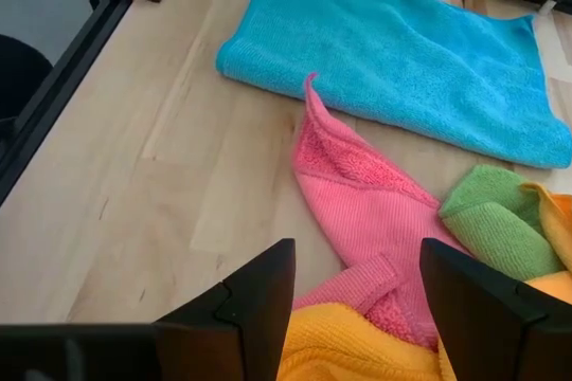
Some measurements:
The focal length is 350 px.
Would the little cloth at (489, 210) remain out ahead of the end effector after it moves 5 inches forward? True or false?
False.
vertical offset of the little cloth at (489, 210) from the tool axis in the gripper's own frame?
Down: 1 inch.
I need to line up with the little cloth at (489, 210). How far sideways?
Right: 3 inches.
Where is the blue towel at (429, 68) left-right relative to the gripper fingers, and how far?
Right: 3 inches.
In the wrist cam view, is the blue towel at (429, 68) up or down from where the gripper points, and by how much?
Up: 2 inches.
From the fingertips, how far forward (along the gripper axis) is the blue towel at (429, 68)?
9 inches.
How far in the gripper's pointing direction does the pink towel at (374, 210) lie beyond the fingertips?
4 inches.
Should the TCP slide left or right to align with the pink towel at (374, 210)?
Right.
